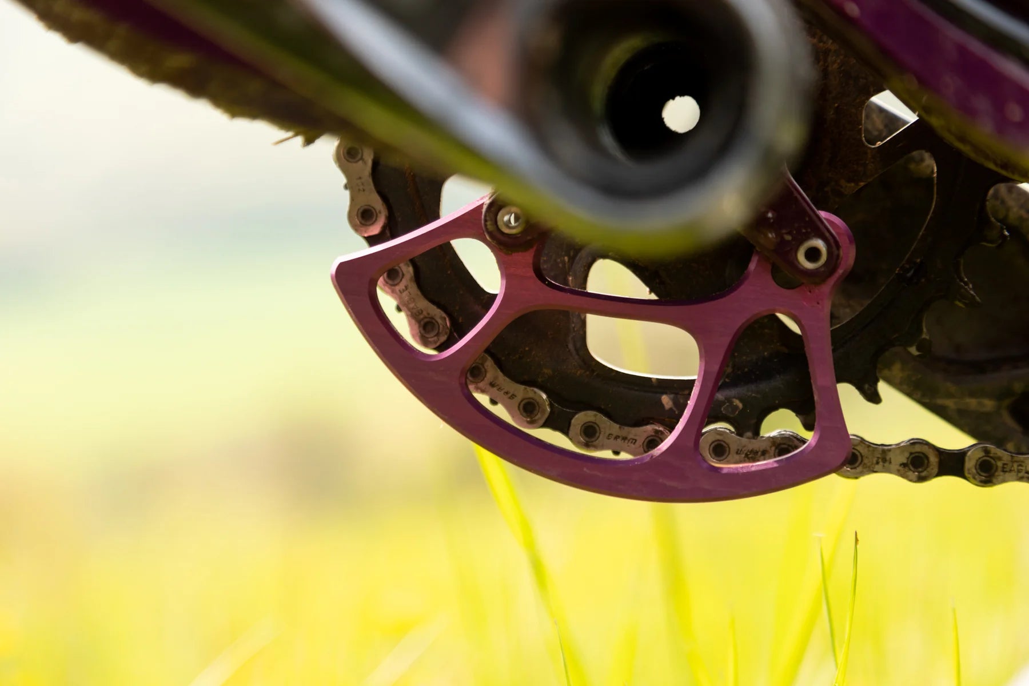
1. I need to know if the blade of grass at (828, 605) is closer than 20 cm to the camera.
nope
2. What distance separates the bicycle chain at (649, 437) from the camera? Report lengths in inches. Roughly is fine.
10 in
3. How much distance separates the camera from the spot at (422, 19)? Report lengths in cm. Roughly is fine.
16 cm
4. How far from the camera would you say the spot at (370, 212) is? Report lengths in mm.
254 mm
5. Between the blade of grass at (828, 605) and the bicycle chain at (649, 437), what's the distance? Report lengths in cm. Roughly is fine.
5 cm
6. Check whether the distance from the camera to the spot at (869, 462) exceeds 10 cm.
yep
